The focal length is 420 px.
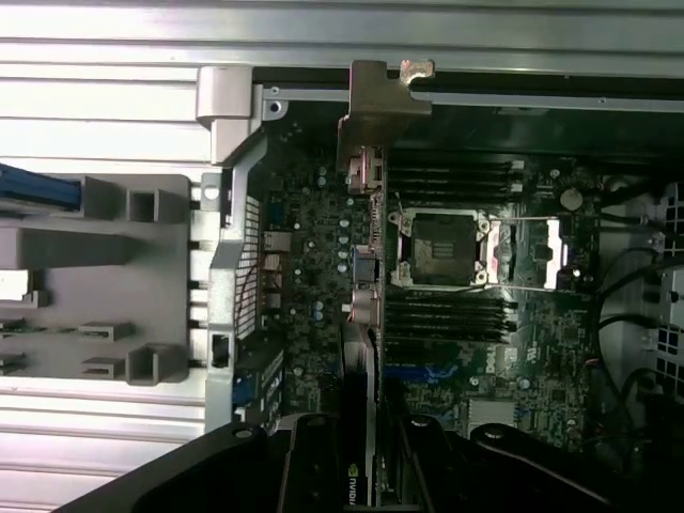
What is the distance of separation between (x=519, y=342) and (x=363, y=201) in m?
0.195

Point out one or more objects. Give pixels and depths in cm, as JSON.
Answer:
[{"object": "gpu", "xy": [361, 352], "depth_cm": 14.4}, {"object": "green motherboard", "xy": [309, 246], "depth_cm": 39.0}, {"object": "CPU socket", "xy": [440, 248], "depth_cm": 38.7}, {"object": "blue slot strip", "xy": [428, 373], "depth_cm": 38.5}]

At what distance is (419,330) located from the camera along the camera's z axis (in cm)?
39.0

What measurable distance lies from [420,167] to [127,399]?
0.372 m

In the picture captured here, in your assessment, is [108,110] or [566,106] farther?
[108,110]

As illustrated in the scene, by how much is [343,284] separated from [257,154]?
16.9 cm

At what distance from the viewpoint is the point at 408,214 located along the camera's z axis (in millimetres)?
388

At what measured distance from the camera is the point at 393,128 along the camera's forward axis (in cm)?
12.7

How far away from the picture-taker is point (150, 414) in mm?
425

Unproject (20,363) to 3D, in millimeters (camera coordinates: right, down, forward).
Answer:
(-326, 104, 423)

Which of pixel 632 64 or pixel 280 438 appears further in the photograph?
pixel 632 64

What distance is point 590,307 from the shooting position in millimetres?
384

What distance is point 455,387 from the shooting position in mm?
392

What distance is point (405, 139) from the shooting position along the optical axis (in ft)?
1.208

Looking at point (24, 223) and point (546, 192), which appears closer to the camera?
point (546, 192)

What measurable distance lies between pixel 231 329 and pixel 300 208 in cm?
17.3

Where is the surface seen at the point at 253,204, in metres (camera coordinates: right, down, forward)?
(-0.069, -0.045, 0.335)

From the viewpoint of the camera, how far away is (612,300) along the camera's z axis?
1.281 ft
